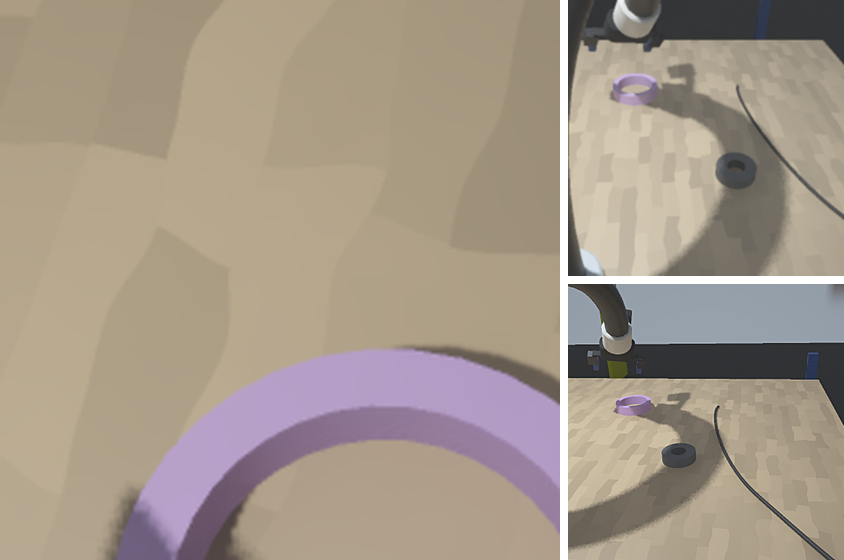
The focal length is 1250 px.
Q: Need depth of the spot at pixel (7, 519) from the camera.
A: 9.9 inches
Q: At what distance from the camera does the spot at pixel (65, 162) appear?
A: 11.1 inches
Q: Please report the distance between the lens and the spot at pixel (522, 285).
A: 10.2 inches
